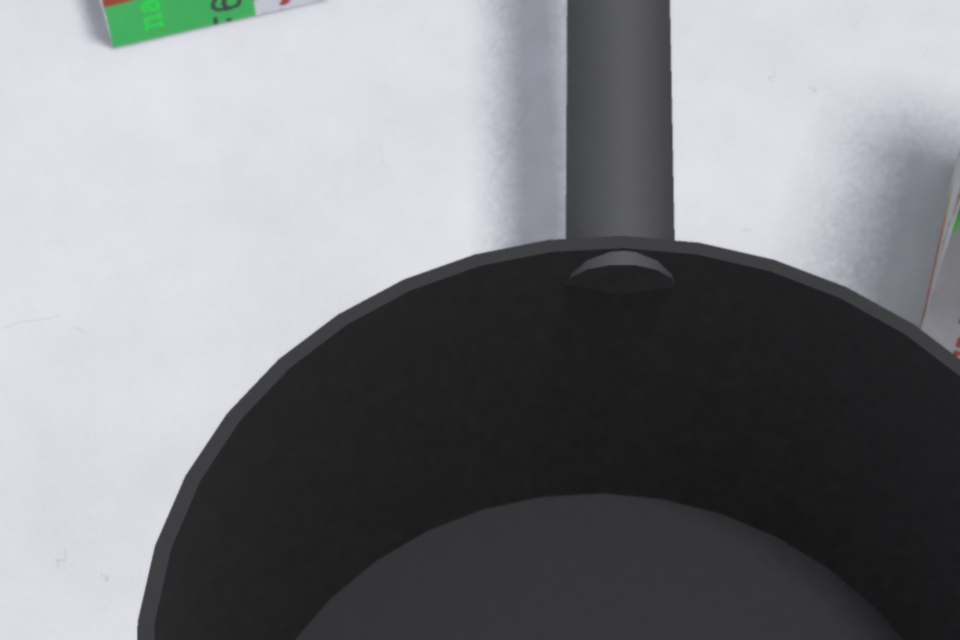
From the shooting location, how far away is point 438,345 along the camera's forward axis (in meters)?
0.41

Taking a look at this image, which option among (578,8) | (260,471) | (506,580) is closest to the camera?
(260,471)

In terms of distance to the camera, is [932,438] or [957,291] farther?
[957,291]

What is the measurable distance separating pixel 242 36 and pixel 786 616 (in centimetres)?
22.2

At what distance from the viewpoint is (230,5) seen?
551 mm

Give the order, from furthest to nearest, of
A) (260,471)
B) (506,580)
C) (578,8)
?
(506,580) → (578,8) → (260,471)

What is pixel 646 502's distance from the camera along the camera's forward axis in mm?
465

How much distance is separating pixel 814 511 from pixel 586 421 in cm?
5.4

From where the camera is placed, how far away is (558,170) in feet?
1.73

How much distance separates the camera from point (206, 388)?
0.49 meters

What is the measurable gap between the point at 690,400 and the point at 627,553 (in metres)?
0.05

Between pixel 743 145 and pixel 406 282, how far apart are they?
0.556 feet

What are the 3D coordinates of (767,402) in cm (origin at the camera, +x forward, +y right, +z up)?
(42.2, 6.0, -1.7)

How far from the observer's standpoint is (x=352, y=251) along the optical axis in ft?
1.68

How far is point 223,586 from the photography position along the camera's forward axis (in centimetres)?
39.2

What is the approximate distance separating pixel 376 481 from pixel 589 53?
0.10 m

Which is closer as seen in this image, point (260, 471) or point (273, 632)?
point (260, 471)

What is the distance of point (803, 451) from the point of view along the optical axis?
429 millimetres

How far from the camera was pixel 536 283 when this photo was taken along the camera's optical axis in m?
0.40

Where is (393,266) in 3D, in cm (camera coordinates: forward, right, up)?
(50.9, -2.2, 1.3)

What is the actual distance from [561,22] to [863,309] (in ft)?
0.64

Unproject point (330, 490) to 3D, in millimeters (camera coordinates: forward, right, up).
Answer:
(419, -31, -35)
